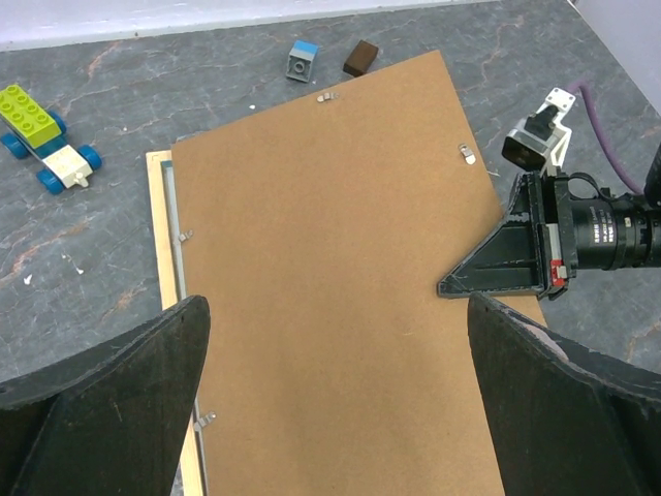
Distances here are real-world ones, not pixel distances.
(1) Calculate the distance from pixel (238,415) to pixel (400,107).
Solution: 31.6 centimeters
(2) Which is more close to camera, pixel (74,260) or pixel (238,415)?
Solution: pixel (238,415)
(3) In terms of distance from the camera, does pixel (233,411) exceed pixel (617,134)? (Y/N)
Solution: N
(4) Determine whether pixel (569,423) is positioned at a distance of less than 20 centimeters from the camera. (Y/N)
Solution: Y
